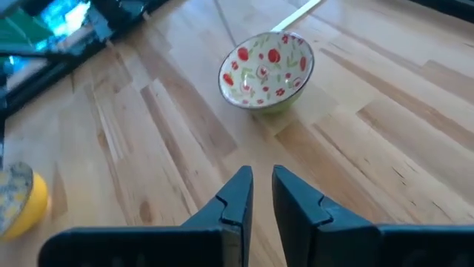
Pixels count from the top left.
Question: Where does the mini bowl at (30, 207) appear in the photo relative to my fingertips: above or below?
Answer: below

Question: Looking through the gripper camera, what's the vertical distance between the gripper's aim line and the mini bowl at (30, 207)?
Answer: down 16.0cm

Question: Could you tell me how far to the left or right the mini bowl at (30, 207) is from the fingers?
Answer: left 31.0cm

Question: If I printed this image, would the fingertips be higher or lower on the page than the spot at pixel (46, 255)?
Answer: higher

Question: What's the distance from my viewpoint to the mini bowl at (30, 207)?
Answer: approximately 33.7cm

